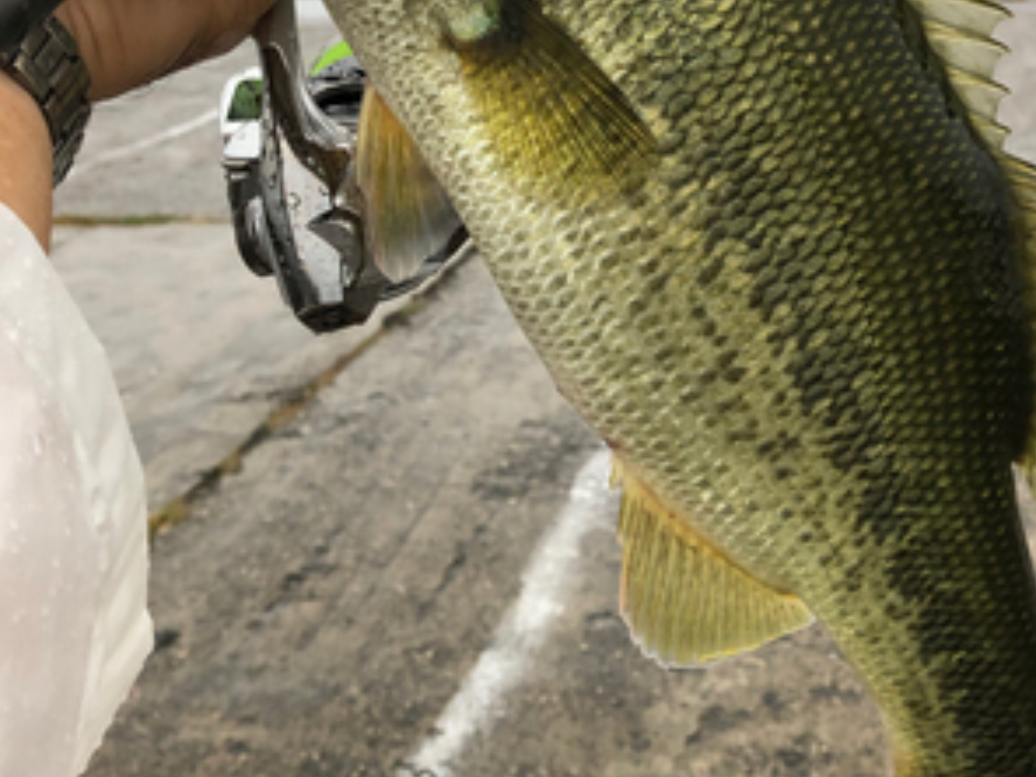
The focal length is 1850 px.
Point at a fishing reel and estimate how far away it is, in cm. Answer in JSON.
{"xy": [306, 180], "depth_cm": 46.3}
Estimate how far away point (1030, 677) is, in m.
0.402
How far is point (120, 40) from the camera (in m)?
0.403
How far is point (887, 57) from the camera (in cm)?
37.9
